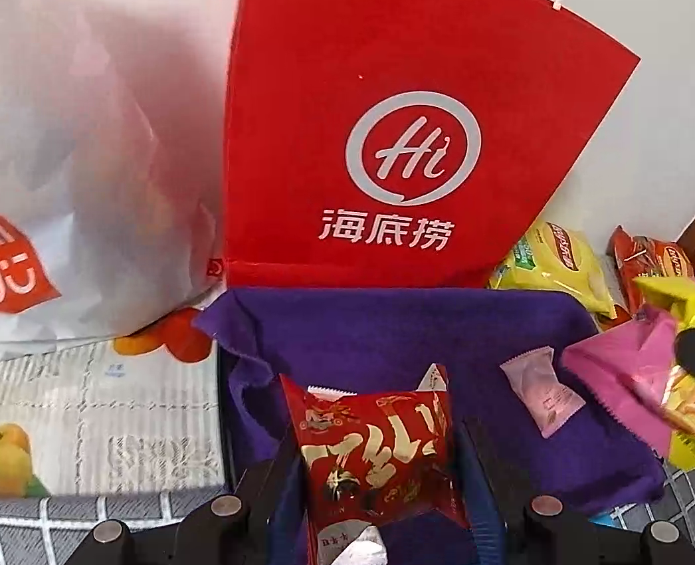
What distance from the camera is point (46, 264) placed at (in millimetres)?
188

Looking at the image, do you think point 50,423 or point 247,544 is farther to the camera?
point 50,423

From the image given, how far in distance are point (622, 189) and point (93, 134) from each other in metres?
0.548

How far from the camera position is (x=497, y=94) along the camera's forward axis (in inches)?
8.21

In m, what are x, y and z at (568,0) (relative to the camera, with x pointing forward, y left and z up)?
(0.251, -0.180, 0.251)

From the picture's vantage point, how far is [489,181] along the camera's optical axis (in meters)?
0.260

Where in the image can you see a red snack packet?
(379, 461)

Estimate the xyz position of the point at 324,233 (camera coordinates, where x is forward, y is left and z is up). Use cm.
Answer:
(28.2, 1.6, 3.4)

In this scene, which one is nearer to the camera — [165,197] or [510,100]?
[510,100]

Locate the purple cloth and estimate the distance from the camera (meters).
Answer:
(393, 328), 0.330 meters

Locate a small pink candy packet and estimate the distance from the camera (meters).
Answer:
(545, 395), 0.296 meters

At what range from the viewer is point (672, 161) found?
399mm

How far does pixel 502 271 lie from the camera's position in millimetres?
364

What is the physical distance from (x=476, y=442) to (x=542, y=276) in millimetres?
329

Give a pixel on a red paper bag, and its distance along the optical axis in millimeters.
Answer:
(393,129), 225 millimeters

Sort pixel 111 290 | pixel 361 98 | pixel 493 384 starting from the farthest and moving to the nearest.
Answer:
pixel 493 384, pixel 111 290, pixel 361 98

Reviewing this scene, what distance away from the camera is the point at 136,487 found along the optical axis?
0.692 ft

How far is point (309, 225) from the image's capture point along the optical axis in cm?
27.5

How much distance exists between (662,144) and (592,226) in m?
0.154

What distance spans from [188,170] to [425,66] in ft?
0.703

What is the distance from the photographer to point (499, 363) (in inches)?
13.01
